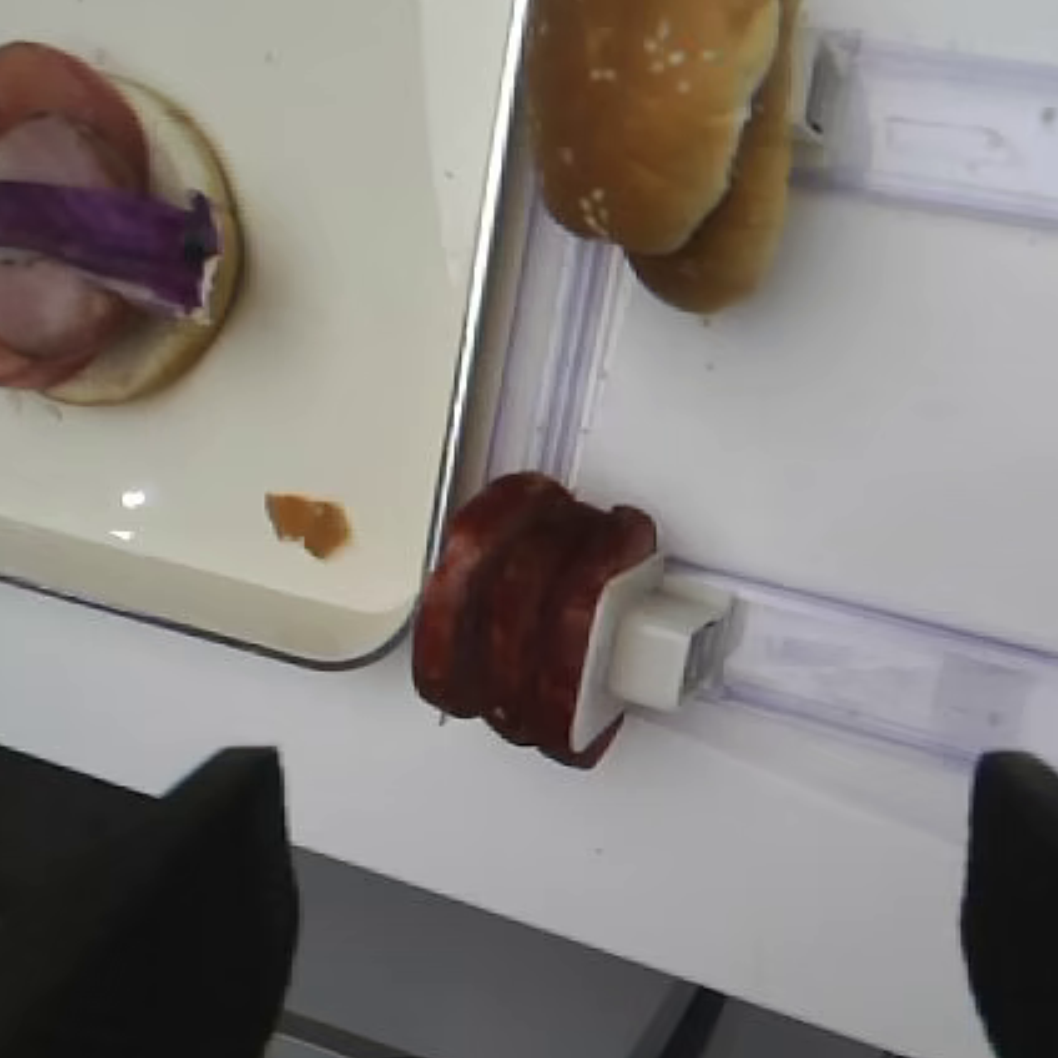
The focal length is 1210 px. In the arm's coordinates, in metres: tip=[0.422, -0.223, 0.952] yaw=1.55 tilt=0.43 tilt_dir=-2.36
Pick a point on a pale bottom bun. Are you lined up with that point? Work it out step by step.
Pale bottom bun: at (155, 353)
Going straight down, the gripper lands at: (864, 582)
Offset right in the image ≈ -0.186 m
Offset up in the image ≈ 0.056 m
Image right, in the arm's axes = (cos(yaw), sin(yaw)) = (cos(1.55), sin(1.55)) = (0.021, 1.000)
Image up, in the arm's axes = (-sin(yaw), cos(yaw)) = (-1.000, 0.021)
Move = offset right × image right + offset up × image up = -0.186 × (0.021, 1.000) + 0.056 × (-1.000, 0.021) = (-0.060, -0.185) m
New position = tip + move = (0.422, -0.223) + (-0.060, -0.185) = (0.362, -0.408) m
Length of the move = √((-0.060)² + (-0.185)²) = 0.194 m
Lined up (within 0.02 m)? 0.194 ≥ 0.02, so no
